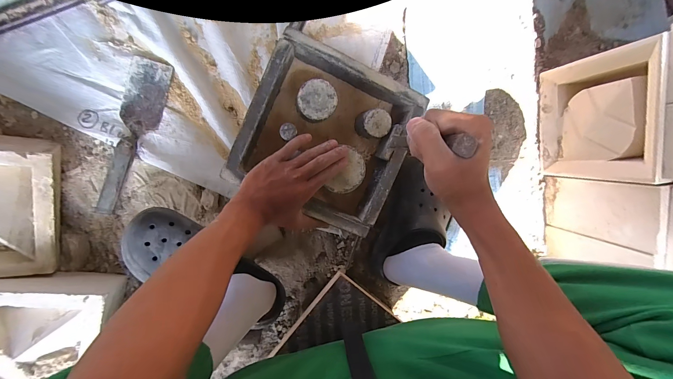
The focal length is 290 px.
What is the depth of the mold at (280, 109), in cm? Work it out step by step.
Endpoints: (304, 20), (231, 180)
Actual span ≈ 27.8 cm
Apparent span = √((304 - 231)² + (180 - 20)²) = 176 px
Depth = focal length · actual span / apparent span = 290 · 27.8 / 176 = 45.8 cm
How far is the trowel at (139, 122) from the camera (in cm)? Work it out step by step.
Endpoints: (148, 59), (111, 214)
Actual span ≈ 26.8 cm
Apparent span = √((148 - 111)² + (214 - 59)²) = 159 px
Depth = focal length · actual span / apparent span = 290 · 26.8 / 159 = 48.9 cm
